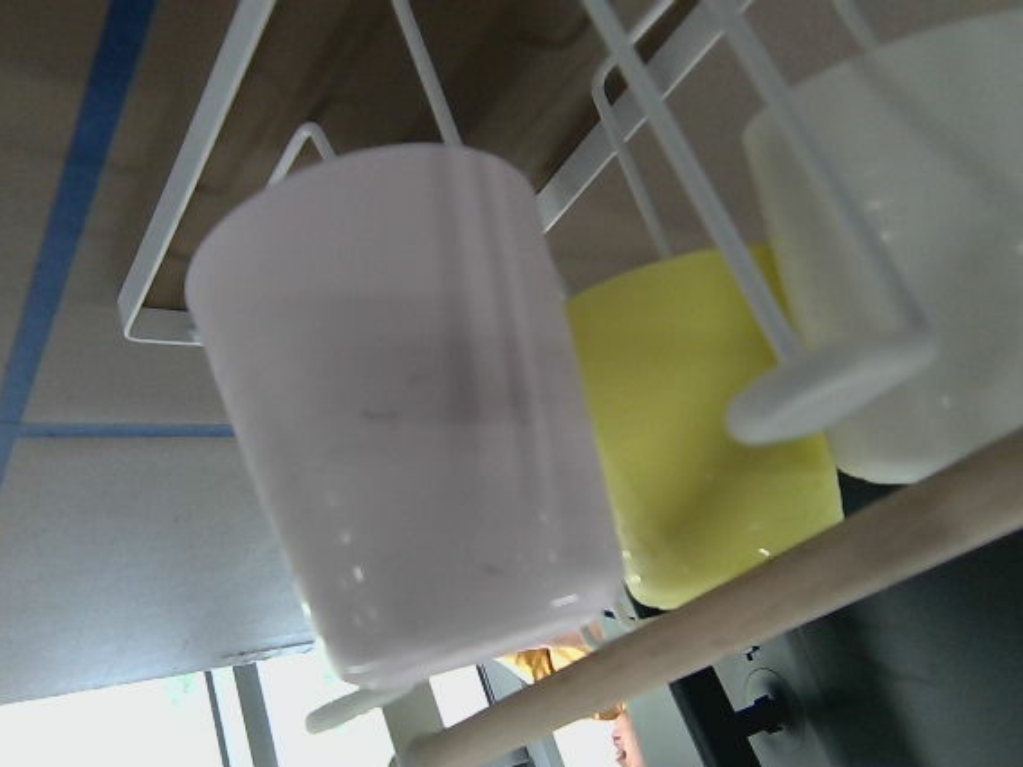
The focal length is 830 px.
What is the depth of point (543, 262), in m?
0.158
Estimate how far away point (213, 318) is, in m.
0.150
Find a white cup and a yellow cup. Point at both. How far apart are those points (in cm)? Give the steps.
White cup: at (376, 302), depth: about 13.6 cm
Yellow cup: at (668, 341), depth: about 20.2 cm
Offset in the image plane: about 6.5 cm
Depth offset = 20.2 - 13.6 = 6.6 cm
Straight-line distance = sqrt(offset in the image plane^2 + depth offset^2) = sqrt(6.5^2 + 6.6^2) = 9.3 cm
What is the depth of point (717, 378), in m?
0.198
